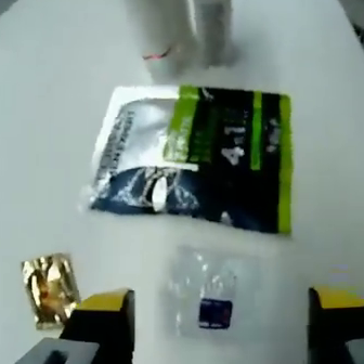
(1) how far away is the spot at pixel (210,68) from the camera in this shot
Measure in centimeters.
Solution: 19.9 cm
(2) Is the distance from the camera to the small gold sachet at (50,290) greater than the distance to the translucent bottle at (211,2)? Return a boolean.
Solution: true
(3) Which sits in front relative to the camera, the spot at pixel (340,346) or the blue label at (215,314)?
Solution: the spot at pixel (340,346)
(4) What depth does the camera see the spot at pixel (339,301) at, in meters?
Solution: 0.072 m
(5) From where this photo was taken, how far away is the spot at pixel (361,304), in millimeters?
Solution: 65 mm
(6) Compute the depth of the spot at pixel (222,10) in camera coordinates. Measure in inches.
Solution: 5.3 in
